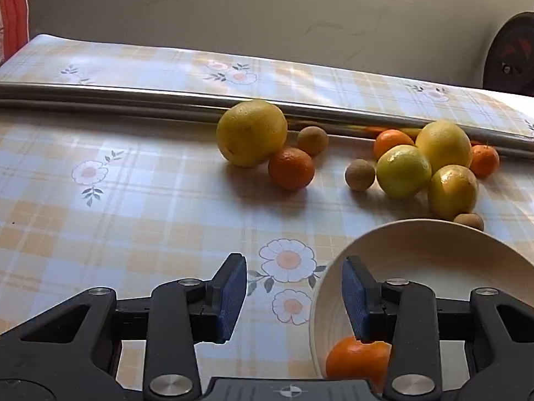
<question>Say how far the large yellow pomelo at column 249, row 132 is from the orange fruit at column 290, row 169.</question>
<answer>Around 4 centimetres, point to point.</answer>
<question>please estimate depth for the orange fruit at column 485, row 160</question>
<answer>Maybe 39 centimetres.</answer>
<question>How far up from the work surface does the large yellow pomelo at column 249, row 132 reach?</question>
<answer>It's 5 centimetres tall.</answer>
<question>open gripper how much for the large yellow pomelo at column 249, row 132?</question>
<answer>Looks like 6 centimetres.</answer>
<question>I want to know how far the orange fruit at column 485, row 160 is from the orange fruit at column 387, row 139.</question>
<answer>roughly 12 centimetres</answer>
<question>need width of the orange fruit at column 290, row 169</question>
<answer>Looks like 4 centimetres.</answer>
